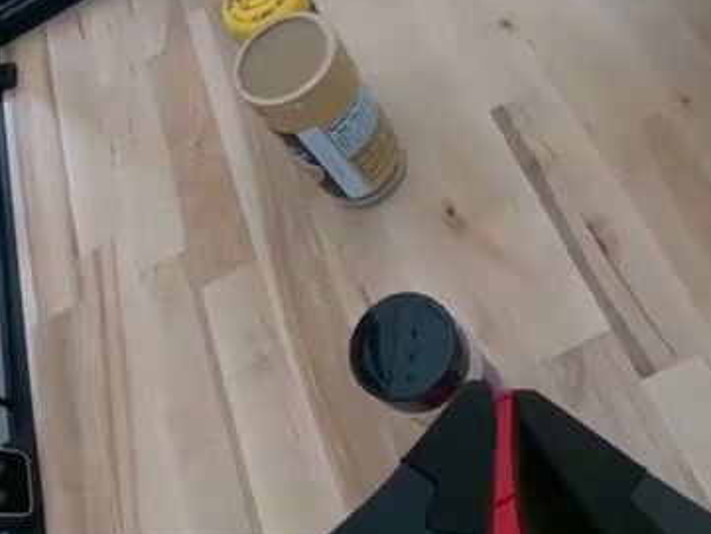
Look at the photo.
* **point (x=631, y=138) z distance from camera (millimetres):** 363
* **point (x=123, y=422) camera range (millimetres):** 426
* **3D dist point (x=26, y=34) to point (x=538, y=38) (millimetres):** 482
